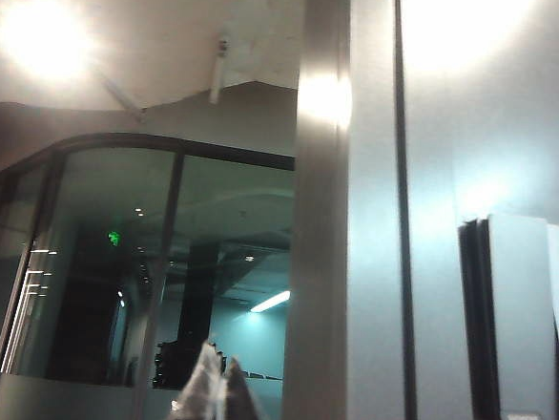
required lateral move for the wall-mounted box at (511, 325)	right
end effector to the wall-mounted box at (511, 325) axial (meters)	0.071
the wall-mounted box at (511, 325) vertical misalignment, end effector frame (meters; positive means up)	-0.055
